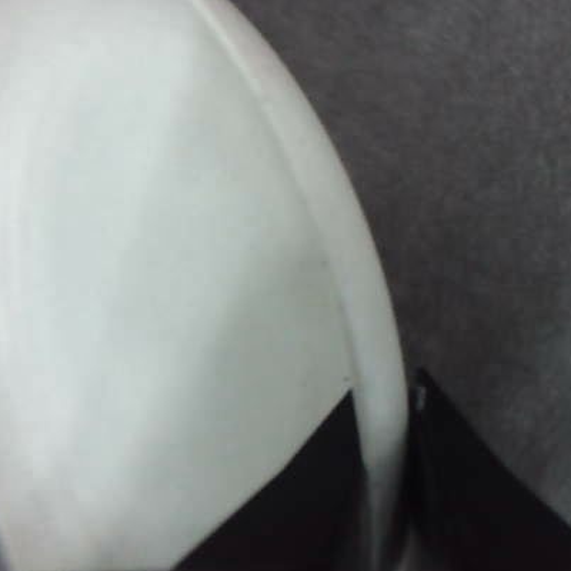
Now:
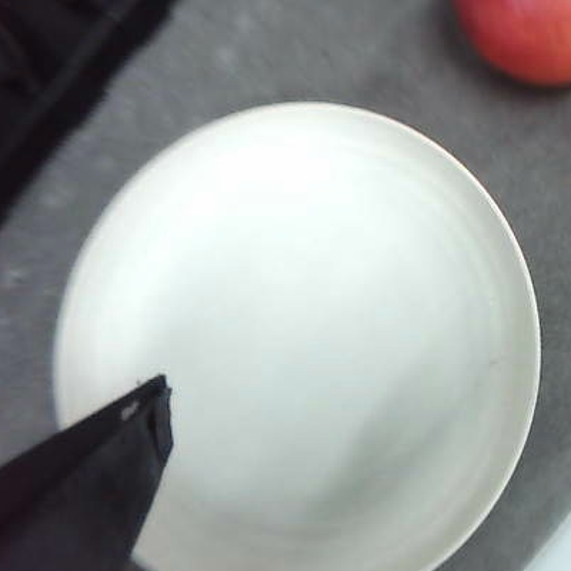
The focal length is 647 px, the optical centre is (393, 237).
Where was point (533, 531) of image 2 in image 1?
out of view
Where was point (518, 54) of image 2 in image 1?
out of view
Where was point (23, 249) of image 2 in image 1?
out of view
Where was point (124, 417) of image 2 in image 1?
on the gripper
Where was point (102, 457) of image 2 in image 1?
on the gripper
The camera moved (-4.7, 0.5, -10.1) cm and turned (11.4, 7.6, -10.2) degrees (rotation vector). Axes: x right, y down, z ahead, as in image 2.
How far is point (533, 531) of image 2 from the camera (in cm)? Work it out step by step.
Same point in image 1: out of view, so can't triangulate
Depth by eye ≈ 25.5 cm
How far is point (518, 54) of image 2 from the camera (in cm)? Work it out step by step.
Same point in image 1: out of view, so can't triangulate
Depth by eye ≈ 25.8 cm
